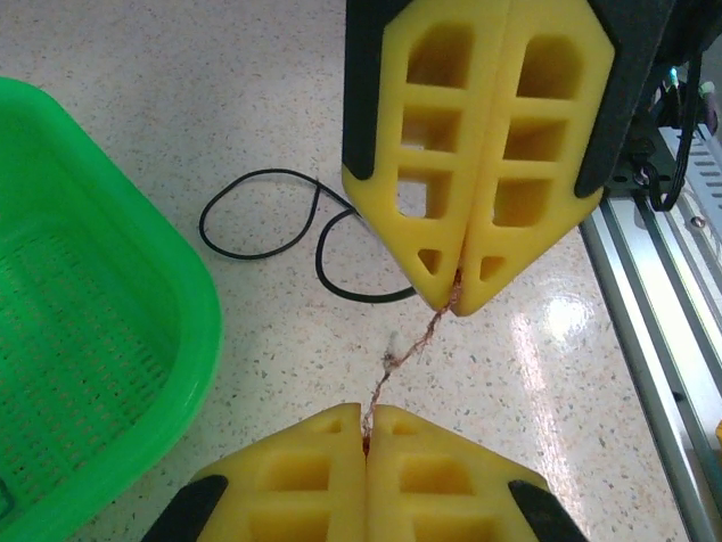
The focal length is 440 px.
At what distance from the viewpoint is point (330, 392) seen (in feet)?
0.876

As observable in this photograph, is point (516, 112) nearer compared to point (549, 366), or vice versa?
point (516, 112)

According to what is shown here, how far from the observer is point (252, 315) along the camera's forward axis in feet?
0.952

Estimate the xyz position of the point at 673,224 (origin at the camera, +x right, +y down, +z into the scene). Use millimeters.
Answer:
(235, -35, 330)

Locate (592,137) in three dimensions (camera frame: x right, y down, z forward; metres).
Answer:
(0.042, -0.024, 0.079)

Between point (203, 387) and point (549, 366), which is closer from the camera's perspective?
point (203, 387)

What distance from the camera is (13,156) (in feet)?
0.903

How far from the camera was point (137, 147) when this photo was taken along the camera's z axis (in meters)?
0.360

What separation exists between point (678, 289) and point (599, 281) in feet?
0.176

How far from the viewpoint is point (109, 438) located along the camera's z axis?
247 millimetres

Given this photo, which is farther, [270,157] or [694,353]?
[270,157]

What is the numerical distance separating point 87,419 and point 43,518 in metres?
0.114

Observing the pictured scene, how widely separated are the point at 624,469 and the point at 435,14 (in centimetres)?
27.2

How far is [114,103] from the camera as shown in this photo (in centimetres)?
38.5

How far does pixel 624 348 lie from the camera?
0.940 feet

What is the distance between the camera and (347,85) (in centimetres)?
7.5

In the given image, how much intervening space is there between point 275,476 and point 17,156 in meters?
0.306

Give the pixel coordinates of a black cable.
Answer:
[264,221]
